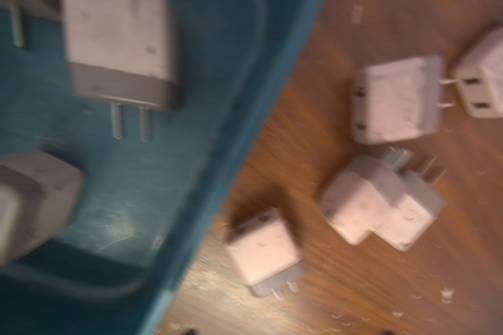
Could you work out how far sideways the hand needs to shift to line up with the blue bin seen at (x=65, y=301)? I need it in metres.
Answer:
Left 0.145 m
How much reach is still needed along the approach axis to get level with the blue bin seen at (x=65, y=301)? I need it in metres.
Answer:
0.042 m
